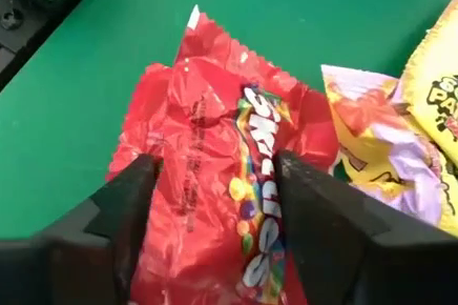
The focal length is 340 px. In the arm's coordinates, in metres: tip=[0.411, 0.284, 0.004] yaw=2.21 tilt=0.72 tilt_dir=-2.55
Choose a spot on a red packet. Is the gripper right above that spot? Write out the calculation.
Red packet: at (207, 160)
Going straight down, the gripper lands at: (213, 173)
Offset right in the picture ≈ -0.004 m
Offset up in the picture ≈ 0.000 m
Picture right, in the arm's axes = (cos(yaw), sin(yaw)) = (cos(2.21), sin(2.21)) = (-0.597, 0.803)
Picture up, in the arm's axes = (-sin(yaw), cos(yaw)) = (-0.803, -0.597)
Move = offset right × picture right + offset up × picture up = -0.004 × (-0.597, 0.803) + 0.000 × (-0.803, -0.597) = (0.002, -0.003) m
Goal = tip + move = (0.411, 0.284) + (0.002, -0.003) = (0.413, 0.281) m
Distance to move = √(0.002² + (-0.003)²) = 0.004 m
Lined up (within 0.02 m)? 0.004 < 0.02, so yes
